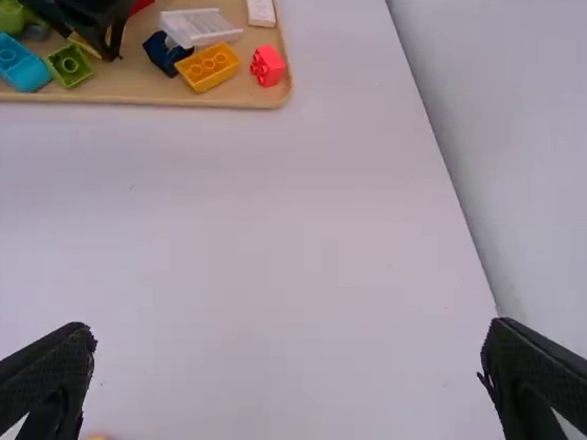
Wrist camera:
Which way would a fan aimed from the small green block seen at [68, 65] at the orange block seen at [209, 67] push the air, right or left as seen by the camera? right
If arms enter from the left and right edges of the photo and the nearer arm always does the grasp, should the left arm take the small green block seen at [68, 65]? yes
